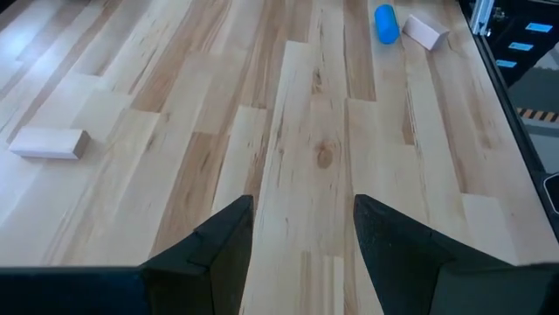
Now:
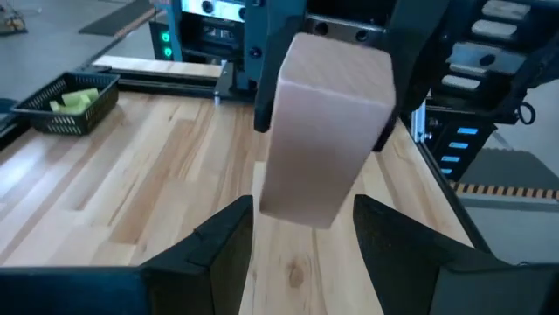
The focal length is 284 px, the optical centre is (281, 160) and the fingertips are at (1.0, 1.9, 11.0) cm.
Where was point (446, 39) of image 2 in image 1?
out of view
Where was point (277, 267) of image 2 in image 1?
[305, 146]
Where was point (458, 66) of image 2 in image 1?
out of view
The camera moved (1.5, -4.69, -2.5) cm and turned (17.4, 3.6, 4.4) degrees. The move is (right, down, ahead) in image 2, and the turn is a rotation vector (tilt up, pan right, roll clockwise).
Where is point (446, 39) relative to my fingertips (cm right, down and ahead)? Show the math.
Match in image 1: out of view, so can't triangulate
Estimated depth ≈ 14.1 cm
Right of the camera = (x − centre x) × depth ÷ focal length = (446 − 281) × 14.1 ÷ 284 = 8.2 cm
Down from the camera = (y − centre y) × depth ÷ focal length = (39 − 160) × 14.1 ÷ 284 = -6.0 cm
From the fingertips = (right, down, depth) − fingertips = (8.2, -6.0, 14.1) − (1.0, 1.9, 11.0) = (7.2, -7.9, 3.1) cm
Would closing now pinch that exact spot? no
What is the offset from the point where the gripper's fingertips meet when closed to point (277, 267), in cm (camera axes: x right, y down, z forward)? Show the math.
Match in image 1: (305, 146)
Lens distortion: small
With the camera's turn undone = (305, 146) rotated by (-17.4, -3.6, -4.4) degrees = (290, 233)
Parallax in y = 233 − 267 = -34 px
Pixels from centre = 233 − 160 = 73 px
Depth = (focal length × move down − pixels from centre × move ahead) ÷ parallax = (284 × (-4.69) − 73 × (-2.5)) ÷ (-34) = (-1331.96 − (-182.5)) ÷ (-34) = -1149.46 ÷ (-34) = 33.8 cm
Right of the camera = (x − centre x) × depth ÷ focal length = (277 − 281) × 33.8 ÷ 284 = -0.5 cm
Down from the camera = (y − centre y) × depth ÷ focal length = (267 − 160) × 33.8 ÷ 284 = 12.7 cm
From the fingertips = (right, down, depth) − fingertips = (-0.5, 12.7, 33.8) − (1.0, 1.9, 11.0) = (-1.5, 10.8, 22.8) cm
Would closing now pinch that exact spot? no
